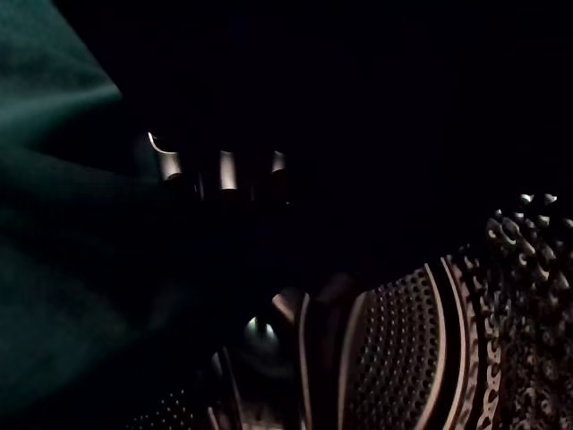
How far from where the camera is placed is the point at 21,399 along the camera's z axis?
0.073 meters

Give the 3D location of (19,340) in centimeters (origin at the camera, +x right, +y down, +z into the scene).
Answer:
(-7.7, 3.3, 7.5)

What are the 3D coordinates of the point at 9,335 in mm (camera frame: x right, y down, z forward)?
(-79, 31, 74)

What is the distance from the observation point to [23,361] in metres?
0.074

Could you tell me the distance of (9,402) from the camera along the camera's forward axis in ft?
0.233

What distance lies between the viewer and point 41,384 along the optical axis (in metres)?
0.076

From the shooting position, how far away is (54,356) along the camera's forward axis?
78 millimetres

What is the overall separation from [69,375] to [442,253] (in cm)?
11.4

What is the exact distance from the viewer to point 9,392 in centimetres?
7.2

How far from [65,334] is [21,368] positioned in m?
0.013

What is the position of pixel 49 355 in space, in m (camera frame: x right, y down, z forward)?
(-0.070, 0.038, 0.078)

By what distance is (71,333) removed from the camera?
3.18 inches

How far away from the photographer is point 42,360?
0.252 ft

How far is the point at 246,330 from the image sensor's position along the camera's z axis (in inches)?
4.36
